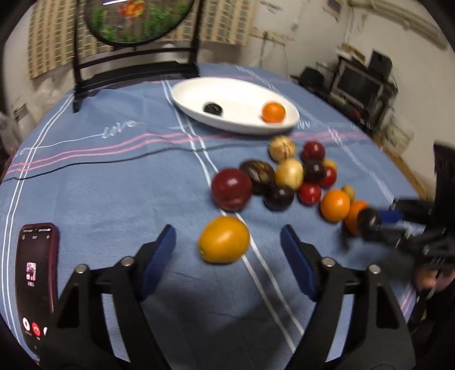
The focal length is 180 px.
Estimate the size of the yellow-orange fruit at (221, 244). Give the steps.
Physical size ≈ 4.0 cm
Opposite edges: (209, 262), (239, 219)
Size in pixels = sqrt((239 - 209)^2 + (262 - 219)^2) = 52 px
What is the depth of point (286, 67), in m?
1.173
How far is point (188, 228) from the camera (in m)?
0.152
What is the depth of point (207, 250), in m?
0.118
